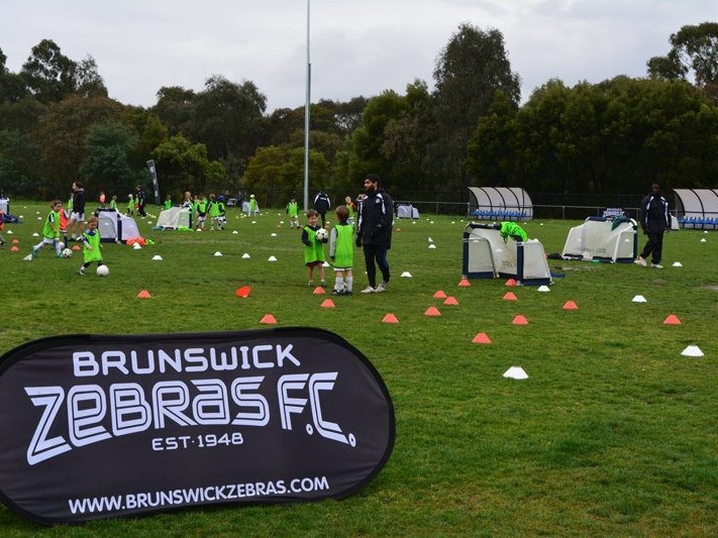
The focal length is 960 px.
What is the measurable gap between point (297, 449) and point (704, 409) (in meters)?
4.09

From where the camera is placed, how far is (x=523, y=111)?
65.5m

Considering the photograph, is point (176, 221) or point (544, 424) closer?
point (544, 424)

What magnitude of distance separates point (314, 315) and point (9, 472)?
28.5ft

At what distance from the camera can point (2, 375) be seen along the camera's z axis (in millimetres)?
5050

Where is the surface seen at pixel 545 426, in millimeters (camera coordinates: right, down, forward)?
(1447, 1220, 7468)

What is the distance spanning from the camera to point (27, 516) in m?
5.12

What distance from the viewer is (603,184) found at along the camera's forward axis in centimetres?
6469

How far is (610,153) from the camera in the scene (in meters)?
63.4

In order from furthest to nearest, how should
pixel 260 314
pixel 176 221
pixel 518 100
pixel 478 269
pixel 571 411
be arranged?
pixel 518 100 > pixel 176 221 > pixel 478 269 > pixel 260 314 > pixel 571 411

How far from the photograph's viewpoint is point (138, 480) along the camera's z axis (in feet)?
17.5

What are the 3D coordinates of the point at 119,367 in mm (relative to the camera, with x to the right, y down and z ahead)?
(-1328, 549, 5312)

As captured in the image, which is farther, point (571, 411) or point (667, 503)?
point (571, 411)

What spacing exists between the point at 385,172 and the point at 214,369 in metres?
70.6

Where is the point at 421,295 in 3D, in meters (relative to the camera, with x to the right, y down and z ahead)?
(1.07, 0.45, 16.52)

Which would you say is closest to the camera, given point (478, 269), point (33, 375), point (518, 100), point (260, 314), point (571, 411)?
point (33, 375)

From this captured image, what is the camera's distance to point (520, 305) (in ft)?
50.0

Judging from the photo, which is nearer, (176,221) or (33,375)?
(33,375)

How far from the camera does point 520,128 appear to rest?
213 feet

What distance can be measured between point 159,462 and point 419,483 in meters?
1.66

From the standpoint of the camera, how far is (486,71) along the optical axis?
69711 mm

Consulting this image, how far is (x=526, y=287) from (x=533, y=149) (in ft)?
159

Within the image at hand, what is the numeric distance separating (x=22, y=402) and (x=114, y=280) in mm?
13551
